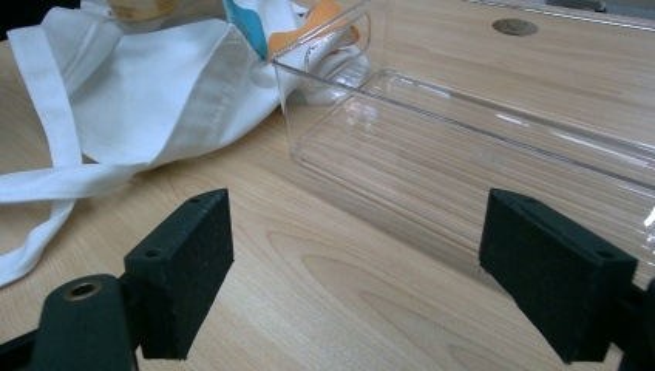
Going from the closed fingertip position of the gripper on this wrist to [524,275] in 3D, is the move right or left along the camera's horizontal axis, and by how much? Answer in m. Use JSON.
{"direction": "right", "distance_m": 0.039}

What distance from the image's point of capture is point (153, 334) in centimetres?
6.7

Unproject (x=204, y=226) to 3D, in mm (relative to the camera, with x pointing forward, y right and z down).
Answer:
(81, -29, 10)

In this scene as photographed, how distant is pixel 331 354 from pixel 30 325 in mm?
161

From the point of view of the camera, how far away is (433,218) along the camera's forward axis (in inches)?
8.29

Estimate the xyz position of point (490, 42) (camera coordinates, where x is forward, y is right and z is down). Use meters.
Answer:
(0.366, 0.180, -0.158)

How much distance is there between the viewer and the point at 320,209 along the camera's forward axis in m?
0.222

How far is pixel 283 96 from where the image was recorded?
219mm

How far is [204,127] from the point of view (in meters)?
0.234

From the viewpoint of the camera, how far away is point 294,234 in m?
0.209

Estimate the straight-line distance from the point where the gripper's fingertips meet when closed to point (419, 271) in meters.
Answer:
0.095

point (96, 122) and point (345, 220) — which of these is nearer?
point (345, 220)

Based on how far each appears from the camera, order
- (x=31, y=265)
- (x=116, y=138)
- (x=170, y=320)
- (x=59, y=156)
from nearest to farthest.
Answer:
(x=170, y=320) → (x=31, y=265) → (x=59, y=156) → (x=116, y=138)

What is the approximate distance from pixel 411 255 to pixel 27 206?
0.269 m

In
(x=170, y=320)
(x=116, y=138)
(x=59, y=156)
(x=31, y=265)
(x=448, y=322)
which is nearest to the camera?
(x=170, y=320)

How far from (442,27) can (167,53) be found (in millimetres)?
308

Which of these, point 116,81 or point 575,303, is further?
point 116,81

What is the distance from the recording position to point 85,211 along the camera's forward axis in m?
0.231

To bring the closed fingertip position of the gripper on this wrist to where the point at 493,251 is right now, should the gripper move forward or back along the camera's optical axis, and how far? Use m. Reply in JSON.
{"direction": "back", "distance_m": 0.020}

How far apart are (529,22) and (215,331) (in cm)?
46.2

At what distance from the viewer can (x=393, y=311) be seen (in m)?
0.173

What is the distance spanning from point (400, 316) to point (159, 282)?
0.137 metres

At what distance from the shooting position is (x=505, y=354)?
156 mm

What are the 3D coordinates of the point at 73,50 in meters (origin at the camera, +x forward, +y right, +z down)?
(0.292, -0.222, -0.119)

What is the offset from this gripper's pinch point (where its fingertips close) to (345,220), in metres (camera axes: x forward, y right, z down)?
(0.102, 0.003, 0.013)

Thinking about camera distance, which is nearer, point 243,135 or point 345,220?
point 345,220

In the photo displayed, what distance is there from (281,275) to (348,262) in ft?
0.127
